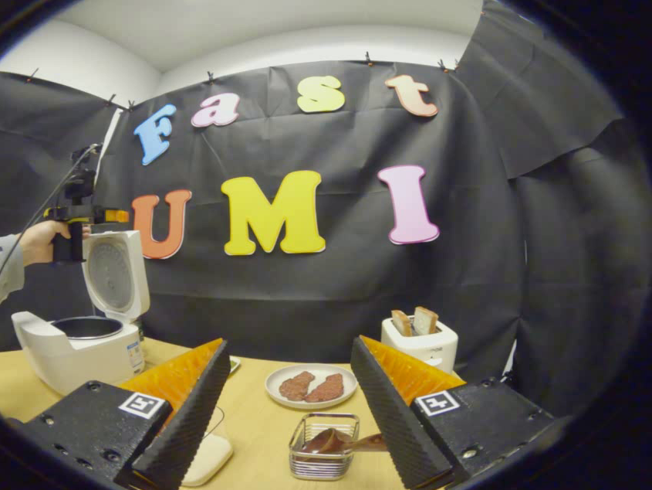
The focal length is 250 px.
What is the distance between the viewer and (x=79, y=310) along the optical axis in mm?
645

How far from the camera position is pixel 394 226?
0.799 metres

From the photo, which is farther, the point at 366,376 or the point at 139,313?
the point at 139,313

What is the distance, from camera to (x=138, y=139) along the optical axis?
2.871ft

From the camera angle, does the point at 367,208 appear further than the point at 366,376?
Yes

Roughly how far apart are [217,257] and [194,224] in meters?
0.174

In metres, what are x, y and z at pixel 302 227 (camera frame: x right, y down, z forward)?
(-0.076, -0.065, 0.820)

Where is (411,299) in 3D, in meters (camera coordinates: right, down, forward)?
(0.288, 0.201, 0.775)

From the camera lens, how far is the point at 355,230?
806 mm

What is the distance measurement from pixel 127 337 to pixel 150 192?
0.755m

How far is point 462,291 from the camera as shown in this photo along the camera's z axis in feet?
2.516

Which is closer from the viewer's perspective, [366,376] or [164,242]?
[366,376]

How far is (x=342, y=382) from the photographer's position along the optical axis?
486mm

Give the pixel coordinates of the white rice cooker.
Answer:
(86, 341)

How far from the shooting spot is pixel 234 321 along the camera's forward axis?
0.788m

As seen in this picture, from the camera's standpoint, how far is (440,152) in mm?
823

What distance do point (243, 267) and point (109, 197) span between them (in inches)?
32.26

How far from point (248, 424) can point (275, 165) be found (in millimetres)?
870

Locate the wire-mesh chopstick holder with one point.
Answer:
(322,447)

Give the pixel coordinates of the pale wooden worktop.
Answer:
[259,433]
